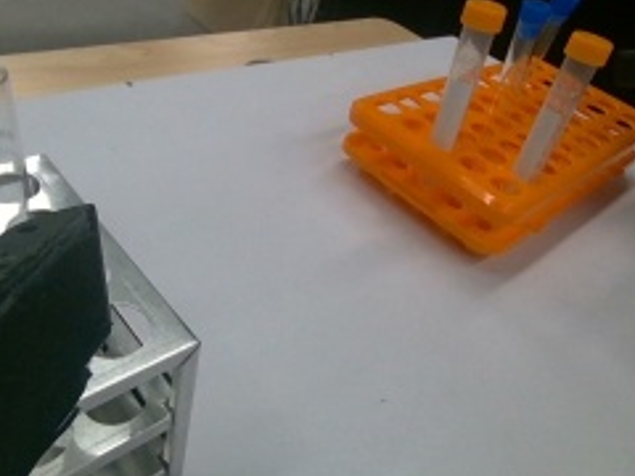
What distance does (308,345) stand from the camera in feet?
0.863

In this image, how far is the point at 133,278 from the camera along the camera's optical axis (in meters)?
0.169

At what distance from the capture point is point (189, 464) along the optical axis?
0.209 metres

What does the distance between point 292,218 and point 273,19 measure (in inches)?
68.55

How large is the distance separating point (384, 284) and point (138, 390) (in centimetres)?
16.4

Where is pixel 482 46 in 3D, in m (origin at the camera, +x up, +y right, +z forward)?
(0.099, 0.085, 0.290)

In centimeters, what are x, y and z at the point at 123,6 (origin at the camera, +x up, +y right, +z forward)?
(89.4, -74.9, 218.6)

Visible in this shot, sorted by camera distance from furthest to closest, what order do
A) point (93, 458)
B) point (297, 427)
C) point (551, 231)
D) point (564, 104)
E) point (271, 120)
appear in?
point (271, 120) → point (551, 231) → point (564, 104) → point (297, 427) → point (93, 458)

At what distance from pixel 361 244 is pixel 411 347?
0.241ft

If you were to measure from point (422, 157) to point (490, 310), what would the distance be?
3.66 inches

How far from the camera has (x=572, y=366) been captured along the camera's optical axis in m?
0.289

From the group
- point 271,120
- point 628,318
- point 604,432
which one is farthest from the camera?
point 271,120

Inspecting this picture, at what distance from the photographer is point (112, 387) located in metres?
0.145

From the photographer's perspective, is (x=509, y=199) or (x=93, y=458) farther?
(x=509, y=199)

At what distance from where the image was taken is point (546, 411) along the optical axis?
0.263 meters

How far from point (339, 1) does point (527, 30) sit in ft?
4.091

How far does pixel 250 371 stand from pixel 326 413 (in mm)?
36

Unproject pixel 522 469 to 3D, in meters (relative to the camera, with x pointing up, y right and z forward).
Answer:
(-0.095, 0.084, 0.237)

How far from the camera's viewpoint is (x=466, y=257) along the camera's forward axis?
338mm

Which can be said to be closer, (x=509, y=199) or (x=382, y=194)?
(x=509, y=199)

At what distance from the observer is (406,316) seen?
0.290 meters

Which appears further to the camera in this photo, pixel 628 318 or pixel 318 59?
pixel 318 59

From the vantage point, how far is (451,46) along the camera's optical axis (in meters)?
0.612
